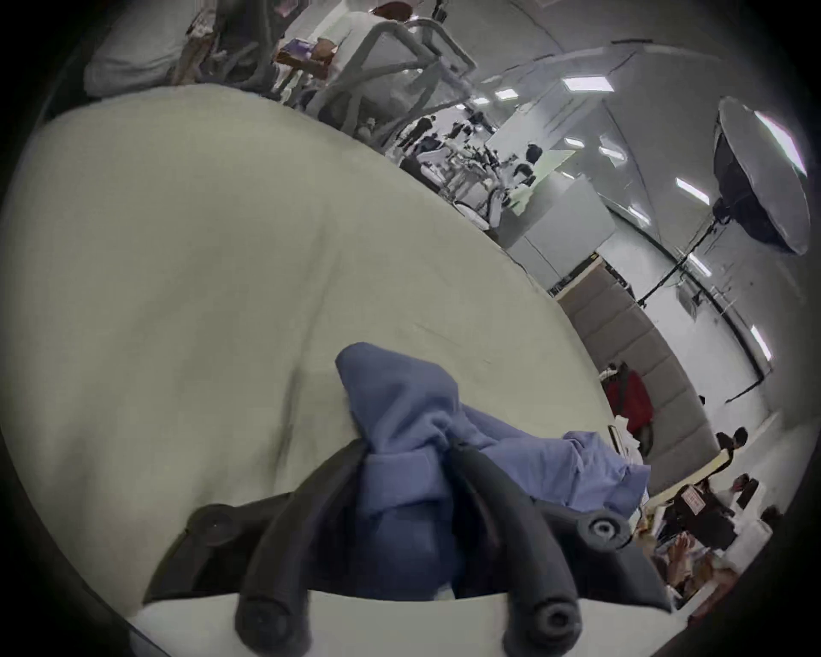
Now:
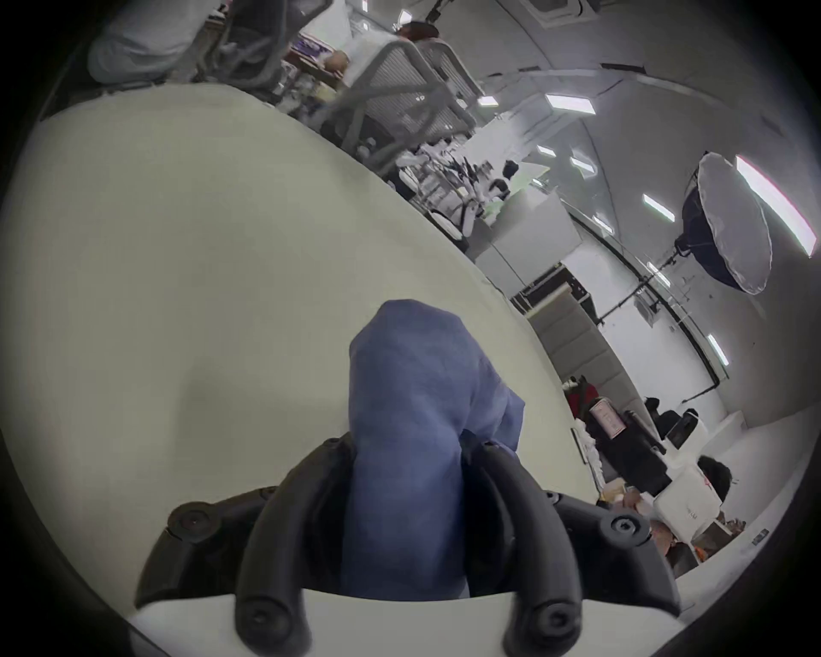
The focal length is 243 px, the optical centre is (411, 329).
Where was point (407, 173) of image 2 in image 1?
[431, 169]
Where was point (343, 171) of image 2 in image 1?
[305, 131]
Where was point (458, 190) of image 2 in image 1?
[484, 182]
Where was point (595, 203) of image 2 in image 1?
[628, 193]
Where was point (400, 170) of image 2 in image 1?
[422, 164]
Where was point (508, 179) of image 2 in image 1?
[532, 163]
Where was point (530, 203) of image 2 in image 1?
[559, 188]
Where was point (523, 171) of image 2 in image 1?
[549, 157]
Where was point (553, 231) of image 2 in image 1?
[586, 217]
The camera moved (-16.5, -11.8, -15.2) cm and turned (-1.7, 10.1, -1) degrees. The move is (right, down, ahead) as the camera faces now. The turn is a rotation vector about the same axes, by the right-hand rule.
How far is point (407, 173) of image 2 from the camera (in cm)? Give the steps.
Same point in image 1: (431, 169)
Lens distortion: too large to triangulate
Depth ≈ 329.8 cm
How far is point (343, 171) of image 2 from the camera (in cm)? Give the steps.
Same point in image 1: (305, 131)
Lens distortion: too large to triangulate
Depth ≈ 54.2 cm
